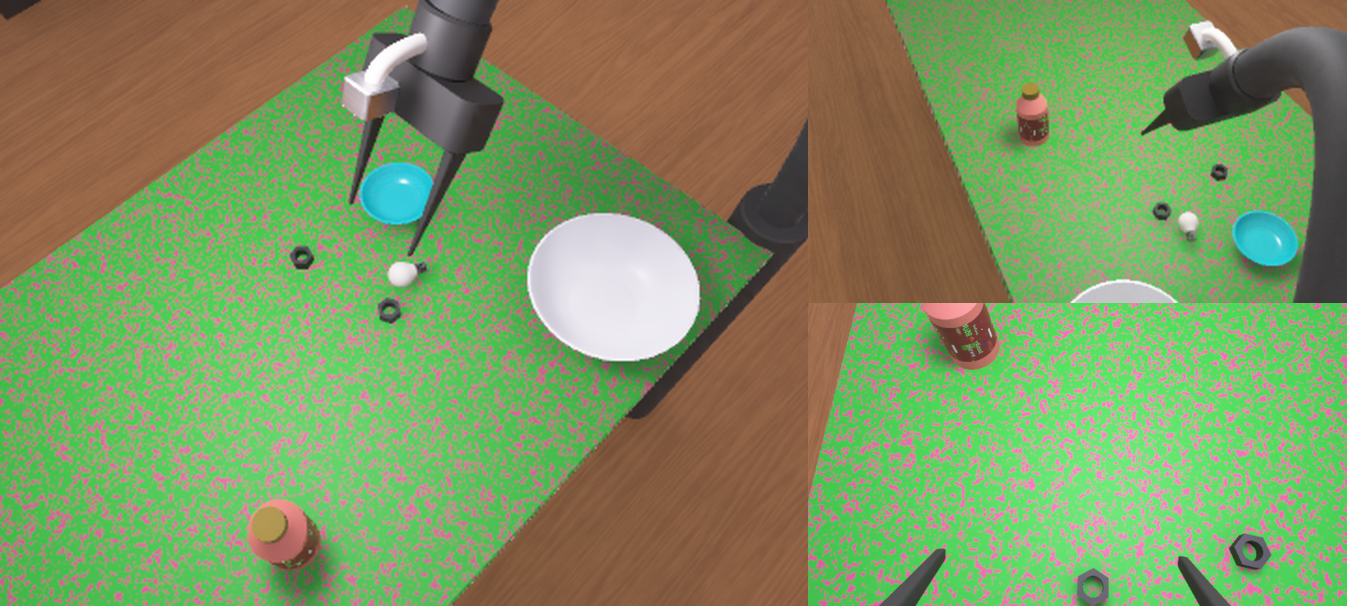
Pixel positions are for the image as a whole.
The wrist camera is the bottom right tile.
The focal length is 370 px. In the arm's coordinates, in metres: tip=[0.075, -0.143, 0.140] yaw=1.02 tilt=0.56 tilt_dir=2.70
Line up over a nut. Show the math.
Nut: at (1105, 584)
Going straight down, the gripper lands at: (1077, 578)
Error right in the image ~ 0.023 m
Error up in the image ~ -0.003 m
Image right, in the arm's axes = (cos(yaw), sin(yaw)) = (cos(1.02), sin(1.02)) = (0.523, 0.852)
Image up, in the arm's axes = (-sin(yaw), cos(yaw)) = (-0.852, 0.523)
Move = error right * image right + error up * image up = 0.023 * (0.523, 0.852) + (-0.003) * (-0.852, 0.523) = (0.015, 0.018) m
Goal = tip + move = (0.075, -0.143) + (0.015, 0.018) = (0.090, -0.125) m
Length of the move = sqrt(0.015**2 + 0.018**2) = 0.023 m
Lined up before moving (within 0.02 m)? 0.023 >= 0.02, so no
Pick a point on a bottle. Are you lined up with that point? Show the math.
Bottle: at (962, 323)
Going straight down, the gripper lands at: (1077, 578)
Error right in the image ~ -0.107 m
Error up in the image ~ 0.215 m
Image right, in the arm's axes = (cos(yaw), sin(yaw)) = (cos(1.02), sin(1.02)) = (0.523, 0.852)
Image up, in the arm's axes = (-sin(yaw), cos(yaw)) = (-0.852, 0.523)
Move = error right * image right + error up * image up = -0.107 * (0.523, 0.852) + 0.215 * (-0.852, 0.523) = (-0.239, 0.021) m
Goal = tip + move = (0.075, -0.143) + (-0.239, 0.021) = (-0.164, -0.122) m
Length of the move = sqrt((-0.239)**2 + 0.021**2) = 0.240 m
Lined up (within 0.02 m)? 0.240 >= 0.02, so no
